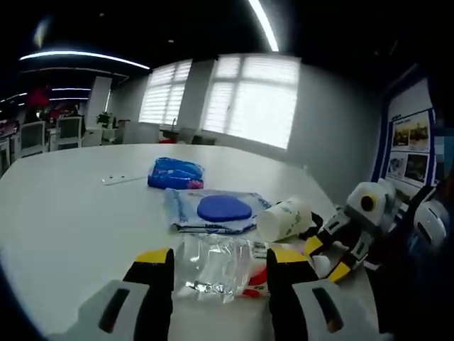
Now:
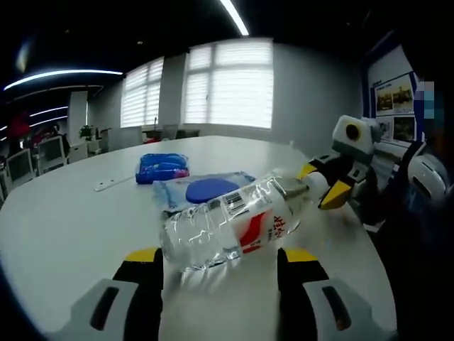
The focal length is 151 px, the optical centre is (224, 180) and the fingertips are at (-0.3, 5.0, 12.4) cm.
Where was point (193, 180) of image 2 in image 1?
[206, 194]
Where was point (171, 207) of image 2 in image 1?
[181, 221]
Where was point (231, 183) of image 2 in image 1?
[244, 204]
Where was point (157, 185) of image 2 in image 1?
[169, 192]
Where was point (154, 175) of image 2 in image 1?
[167, 181]
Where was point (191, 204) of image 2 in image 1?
[202, 220]
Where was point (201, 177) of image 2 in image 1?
[215, 192]
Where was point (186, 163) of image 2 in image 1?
[202, 174]
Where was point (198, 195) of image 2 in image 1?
[210, 213]
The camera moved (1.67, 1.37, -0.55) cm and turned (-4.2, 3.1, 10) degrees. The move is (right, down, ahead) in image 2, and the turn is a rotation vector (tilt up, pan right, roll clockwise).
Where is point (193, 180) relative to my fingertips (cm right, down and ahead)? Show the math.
Match in image 1: (206, 194)
Lens distortion: small
Without the rotation = (206, 194) rotated by (4.2, -3.1, -10) degrees = (200, 187)
Parallax in x = 200 − 193 = 7 px, too small to triangulate
Depth ≈ 31.3 cm
Right of the camera ≈ -6.6 cm
Down from the camera ≈ 0.0 cm
Offset = (right, down, depth) − fingertips = (-6.6, 0.0, 31.3) − (-0.3, 5.0, 12.4) = (-6.3, -5.0, 18.9) cm
Between the fingers? no
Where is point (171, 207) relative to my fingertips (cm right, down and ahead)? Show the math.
Match in image 1: (181, 221)
Lens distortion: small
Without the rotation = (181, 221) rotated by (4.2, -3.1, -10) degrees = (180, 217)
Parallax in y = 217 − 207 = 10 px
Pixels from centre = 217 − 180 = 37 px
Depth = (focal length × move down − pixels from centre × move ahead) / parallax = (151 × 1.37 − 37 × (-0.55)) / 10 = (206.87 − (-20.35)) / 10 = 227.22 / 10 = 22.7 cm
Right of the camera ≈ -8.5 cm
Down from the camera ≈ 4.4 cm
Offset = (right, down, depth) − fingertips = (-8.5, 4.4, 22.7) − (-0.3, 5.0, 12.4) = (-8.2, -0.6, 10.3) cm
Between the fingers? no
